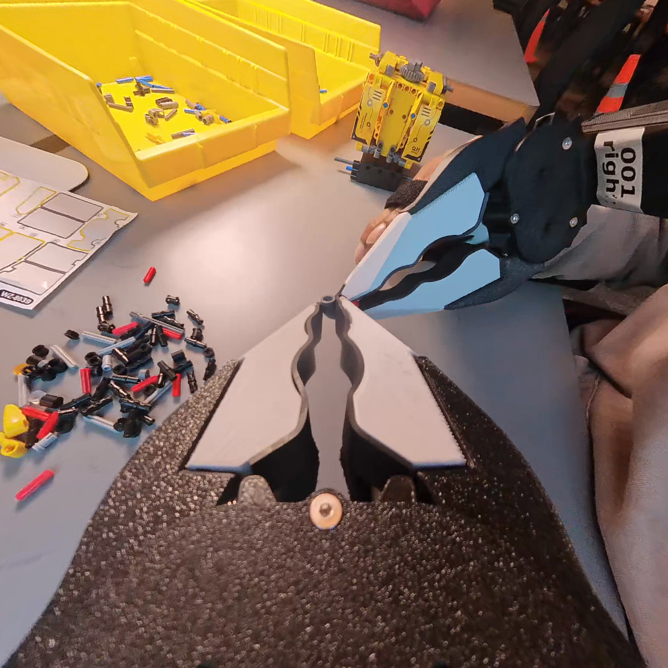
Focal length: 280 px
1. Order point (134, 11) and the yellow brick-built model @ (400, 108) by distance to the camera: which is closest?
the yellow brick-built model @ (400, 108)
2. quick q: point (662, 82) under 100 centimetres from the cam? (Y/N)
N
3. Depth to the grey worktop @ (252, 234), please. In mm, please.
roughly 291 millimetres
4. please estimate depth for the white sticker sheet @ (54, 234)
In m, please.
roughly 0.245 metres
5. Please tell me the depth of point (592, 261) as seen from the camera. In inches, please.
roughly 10.9 inches
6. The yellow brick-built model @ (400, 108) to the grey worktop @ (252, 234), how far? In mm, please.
roughly 225 millimetres
